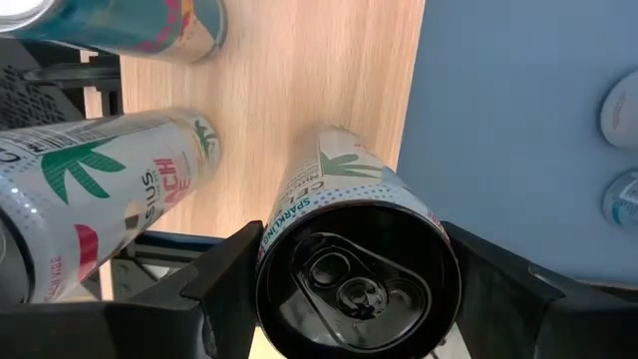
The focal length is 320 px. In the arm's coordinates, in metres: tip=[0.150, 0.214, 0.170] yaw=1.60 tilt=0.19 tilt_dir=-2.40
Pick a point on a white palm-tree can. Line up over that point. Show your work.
White palm-tree can: at (355, 260)
Going straight down, the gripper lands at: (351, 239)
Gap right in the picture ≈ 0.002 m
Gap up in the picture ≈ 0.004 m
Picture right, in the arm's axes = (cos(yaw), sin(yaw)) = (cos(1.60), sin(1.60)) = (-0.029, 1.000)
Picture up, in the arm's axes = (-sin(yaw), cos(yaw)) = (-1.000, -0.029)
Move = gap right × picture right + gap up × picture up = 0.002 × (-0.029, 1.000) + 0.004 × (-1.000, -0.029) = (-0.004, 0.002) m
Target = tip + move = (0.150, 0.214) + (-0.004, 0.002) = (0.146, 0.216) m
Length of the move = √((-0.004)² + 0.002²) = 0.004 m
Lined up before the move (within 0.02 m)? 0.004 < 0.02, so yes
